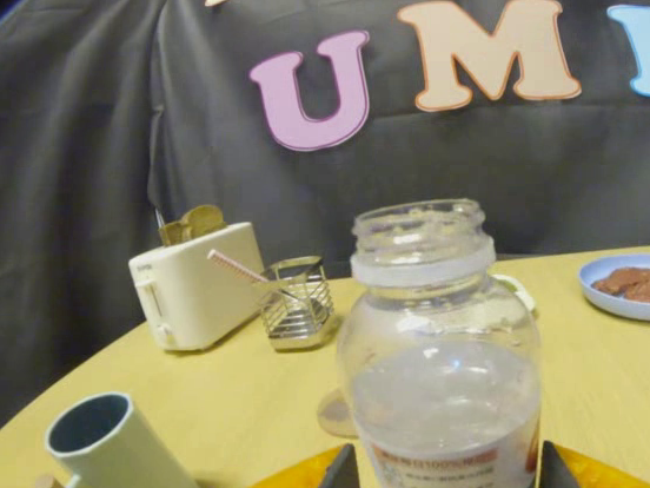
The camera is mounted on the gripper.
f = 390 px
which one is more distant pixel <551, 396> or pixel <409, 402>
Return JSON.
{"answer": "pixel <551, 396>"}
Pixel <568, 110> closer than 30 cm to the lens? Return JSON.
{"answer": false}
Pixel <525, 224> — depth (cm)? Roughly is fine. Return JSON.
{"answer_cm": 71}
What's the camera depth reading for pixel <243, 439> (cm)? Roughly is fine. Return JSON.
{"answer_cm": 29}
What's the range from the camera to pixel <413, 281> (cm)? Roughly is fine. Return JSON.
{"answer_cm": 10}
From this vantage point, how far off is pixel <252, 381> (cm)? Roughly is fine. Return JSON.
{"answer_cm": 41}
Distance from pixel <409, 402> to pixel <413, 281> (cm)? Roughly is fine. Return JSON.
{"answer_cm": 4}
